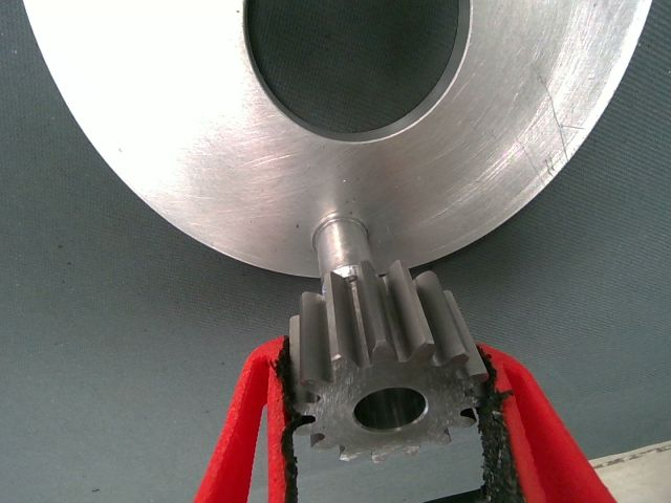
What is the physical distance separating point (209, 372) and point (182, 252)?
0.173 feet

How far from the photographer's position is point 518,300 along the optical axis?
0.15 meters

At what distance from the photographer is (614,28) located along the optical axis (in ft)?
0.31

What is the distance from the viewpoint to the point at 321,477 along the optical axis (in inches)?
7.71

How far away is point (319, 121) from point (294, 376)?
0.06 metres

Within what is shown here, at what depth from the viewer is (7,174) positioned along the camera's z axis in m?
0.10

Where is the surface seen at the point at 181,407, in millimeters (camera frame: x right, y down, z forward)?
(-63, 59, 158)

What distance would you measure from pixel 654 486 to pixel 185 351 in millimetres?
278

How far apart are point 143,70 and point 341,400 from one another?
0.267 feet

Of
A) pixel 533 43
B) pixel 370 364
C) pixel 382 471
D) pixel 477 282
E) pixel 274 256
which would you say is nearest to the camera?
pixel 370 364

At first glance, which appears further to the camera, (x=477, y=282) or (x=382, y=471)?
(x=382, y=471)

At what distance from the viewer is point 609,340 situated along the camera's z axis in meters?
0.17

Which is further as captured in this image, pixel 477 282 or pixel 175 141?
pixel 477 282

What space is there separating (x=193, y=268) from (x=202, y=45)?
0.210 ft

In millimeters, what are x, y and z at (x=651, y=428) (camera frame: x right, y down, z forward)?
(157, 88, 205)

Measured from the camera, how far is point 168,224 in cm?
11.6

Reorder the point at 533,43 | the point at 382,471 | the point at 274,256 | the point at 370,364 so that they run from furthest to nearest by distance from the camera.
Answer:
the point at 382,471 > the point at 274,256 > the point at 533,43 > the point at 370,364

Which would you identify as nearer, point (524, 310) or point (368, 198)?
point (368, 198)

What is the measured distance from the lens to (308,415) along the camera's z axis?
0.08m

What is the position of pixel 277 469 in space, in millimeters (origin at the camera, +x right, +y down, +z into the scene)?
(-11, 36, 68)

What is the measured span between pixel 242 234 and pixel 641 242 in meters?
0.14

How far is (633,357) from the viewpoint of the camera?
0.17m

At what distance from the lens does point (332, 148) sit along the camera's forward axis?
0.336 ft
